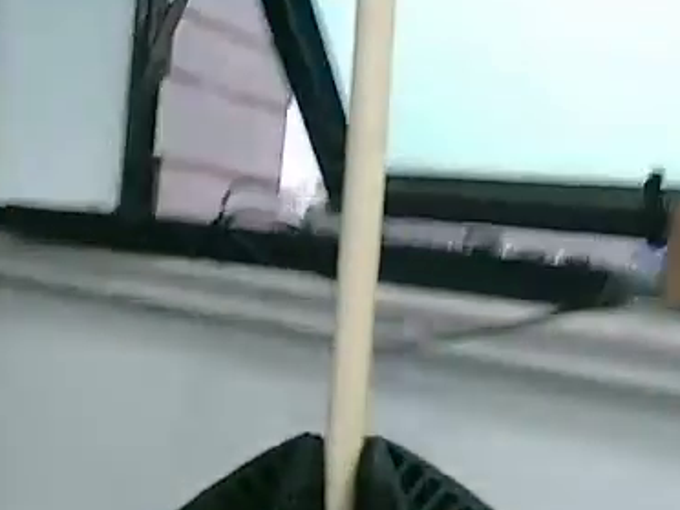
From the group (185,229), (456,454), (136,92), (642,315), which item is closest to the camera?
(642,315)

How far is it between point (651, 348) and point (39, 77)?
53.1 centimetres

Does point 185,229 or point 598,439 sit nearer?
point 598,439

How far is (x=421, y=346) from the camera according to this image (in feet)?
1.40

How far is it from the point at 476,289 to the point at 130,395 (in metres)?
0.27

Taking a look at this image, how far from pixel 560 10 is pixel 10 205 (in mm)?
521

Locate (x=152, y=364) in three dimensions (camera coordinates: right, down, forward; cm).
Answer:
(-12.5, 7.3, 55.7)

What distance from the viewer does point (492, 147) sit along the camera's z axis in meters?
0.84

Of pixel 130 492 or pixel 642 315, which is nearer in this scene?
pixel 642 315

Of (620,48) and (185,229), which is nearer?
(185,229)

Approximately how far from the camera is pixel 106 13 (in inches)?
28.69

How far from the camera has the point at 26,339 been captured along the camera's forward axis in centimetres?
63.0

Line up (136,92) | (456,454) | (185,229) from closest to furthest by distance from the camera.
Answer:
(456,454) → (185,229) → (136,92)

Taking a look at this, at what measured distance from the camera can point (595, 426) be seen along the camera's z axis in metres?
0.40

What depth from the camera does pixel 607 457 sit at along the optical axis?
39.1cm

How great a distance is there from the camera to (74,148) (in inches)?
27.70

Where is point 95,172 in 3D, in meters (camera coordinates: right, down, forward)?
(-0.205, -0.069, 0.717)

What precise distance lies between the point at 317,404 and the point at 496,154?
0.44 meters

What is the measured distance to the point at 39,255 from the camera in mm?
585

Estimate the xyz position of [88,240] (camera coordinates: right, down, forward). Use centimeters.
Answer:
(-16.2, -0.9, 54.7)

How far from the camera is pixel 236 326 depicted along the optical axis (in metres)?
0.52

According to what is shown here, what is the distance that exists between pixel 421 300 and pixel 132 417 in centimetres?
24.8

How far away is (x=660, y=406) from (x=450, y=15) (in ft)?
1.87
